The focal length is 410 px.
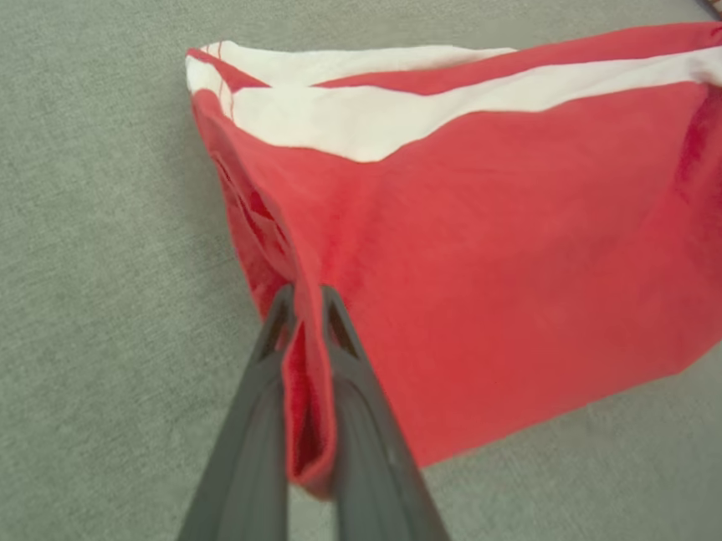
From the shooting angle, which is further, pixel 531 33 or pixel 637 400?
pixel 531 33

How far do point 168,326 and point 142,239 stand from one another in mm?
36

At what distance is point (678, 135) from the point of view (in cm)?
23.3

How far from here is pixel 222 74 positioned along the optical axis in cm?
17.8

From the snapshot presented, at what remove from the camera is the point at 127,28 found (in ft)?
0.61

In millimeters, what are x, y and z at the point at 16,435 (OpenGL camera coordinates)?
(-109, -53, -109)

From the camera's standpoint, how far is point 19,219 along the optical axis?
13.2 centimetres

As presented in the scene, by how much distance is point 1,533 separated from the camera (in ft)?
0.33

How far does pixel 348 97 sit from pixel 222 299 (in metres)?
0.11

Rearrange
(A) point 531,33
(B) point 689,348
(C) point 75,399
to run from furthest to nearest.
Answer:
(A) point 531,33
(B) point 689,348
(C) point 75,399

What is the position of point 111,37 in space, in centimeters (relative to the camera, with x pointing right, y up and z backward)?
(-12.0, 11.4, -18.0)

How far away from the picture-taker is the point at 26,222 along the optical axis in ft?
0.43

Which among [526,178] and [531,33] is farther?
[531,33]

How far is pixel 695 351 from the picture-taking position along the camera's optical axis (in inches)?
8.11

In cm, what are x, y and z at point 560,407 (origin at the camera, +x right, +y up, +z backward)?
(8.2, -5.8, -18.1)

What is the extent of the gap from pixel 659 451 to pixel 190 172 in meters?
0.26

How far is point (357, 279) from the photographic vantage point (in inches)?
6.07

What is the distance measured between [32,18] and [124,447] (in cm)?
20.5

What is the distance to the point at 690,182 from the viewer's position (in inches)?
9.06

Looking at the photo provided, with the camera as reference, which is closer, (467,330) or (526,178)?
(467,330)

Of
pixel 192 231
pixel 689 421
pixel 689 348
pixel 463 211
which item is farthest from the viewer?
pixel 689 421

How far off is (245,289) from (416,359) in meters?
0.07

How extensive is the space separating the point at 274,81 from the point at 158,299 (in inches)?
4.53
